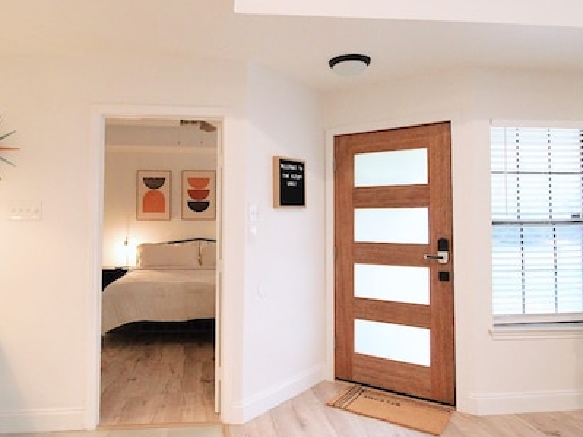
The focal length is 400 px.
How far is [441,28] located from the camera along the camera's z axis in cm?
238

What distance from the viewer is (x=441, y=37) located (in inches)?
98.0

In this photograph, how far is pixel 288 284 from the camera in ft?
9.92

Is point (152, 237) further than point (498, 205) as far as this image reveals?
Yes

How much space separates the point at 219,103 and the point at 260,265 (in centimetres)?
113

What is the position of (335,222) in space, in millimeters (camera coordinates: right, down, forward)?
(338, 33, 3378)

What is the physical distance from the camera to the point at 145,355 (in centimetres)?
376

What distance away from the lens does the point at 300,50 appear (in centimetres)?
256

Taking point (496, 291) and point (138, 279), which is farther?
point (138, 279)

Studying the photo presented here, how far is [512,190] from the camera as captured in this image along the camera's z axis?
10.2 feet

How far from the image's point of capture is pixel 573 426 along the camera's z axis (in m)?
2.86

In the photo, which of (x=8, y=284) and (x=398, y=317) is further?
(x=398, y=317)

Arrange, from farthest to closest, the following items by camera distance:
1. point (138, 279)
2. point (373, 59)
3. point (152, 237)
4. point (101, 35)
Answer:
1. point (152, 237)
2. point (138, 279)
3. point (373, 59)
4. point (101, 35)

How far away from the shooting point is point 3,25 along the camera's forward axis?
6.50ft

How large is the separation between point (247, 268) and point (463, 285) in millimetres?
1520

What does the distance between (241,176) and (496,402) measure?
7.61 feet

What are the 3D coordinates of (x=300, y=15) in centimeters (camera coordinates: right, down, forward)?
(3, -108, 212)

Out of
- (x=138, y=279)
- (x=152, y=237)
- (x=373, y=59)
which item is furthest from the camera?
(x=152, y=237)

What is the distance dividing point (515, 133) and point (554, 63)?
20.2 inches

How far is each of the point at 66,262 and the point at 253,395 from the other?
4.95ft

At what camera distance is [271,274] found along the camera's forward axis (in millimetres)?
2865

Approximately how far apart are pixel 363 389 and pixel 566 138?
241 cm

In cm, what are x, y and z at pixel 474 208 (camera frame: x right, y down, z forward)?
(124, -8, 294)
